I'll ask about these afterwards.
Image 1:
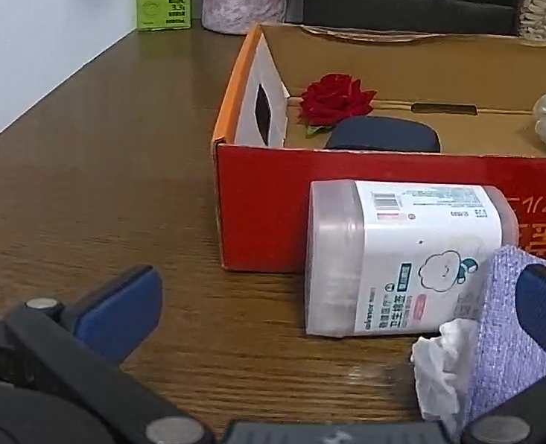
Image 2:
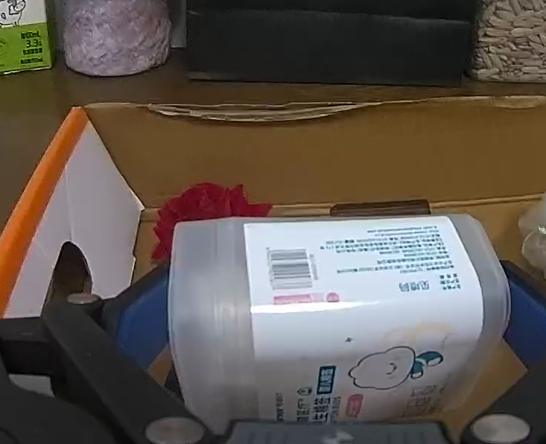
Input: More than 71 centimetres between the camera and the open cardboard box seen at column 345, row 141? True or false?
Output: False
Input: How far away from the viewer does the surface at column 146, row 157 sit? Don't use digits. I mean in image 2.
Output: Twenty-nine centimetres
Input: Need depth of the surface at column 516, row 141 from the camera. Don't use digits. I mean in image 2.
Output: Thirty centimetres
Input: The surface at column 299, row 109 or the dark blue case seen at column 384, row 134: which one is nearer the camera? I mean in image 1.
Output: The dark blue case seen at column 384, row 134
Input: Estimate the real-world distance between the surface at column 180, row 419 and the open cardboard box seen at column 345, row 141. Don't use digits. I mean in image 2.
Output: Twenty-four centimetres
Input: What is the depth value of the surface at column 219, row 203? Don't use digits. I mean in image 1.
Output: Twenty-six centimetres
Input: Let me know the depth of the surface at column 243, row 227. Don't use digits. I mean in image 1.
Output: Twenty-six centimetres
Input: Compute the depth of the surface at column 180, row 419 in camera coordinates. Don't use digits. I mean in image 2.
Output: Seven centimetres
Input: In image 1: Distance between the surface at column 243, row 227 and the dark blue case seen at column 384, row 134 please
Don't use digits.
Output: Fourteen centimetres
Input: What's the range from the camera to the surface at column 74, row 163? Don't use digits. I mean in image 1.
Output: Thirty-eight centimetres
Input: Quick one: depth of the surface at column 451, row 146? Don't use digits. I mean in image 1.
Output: Forty centimetres
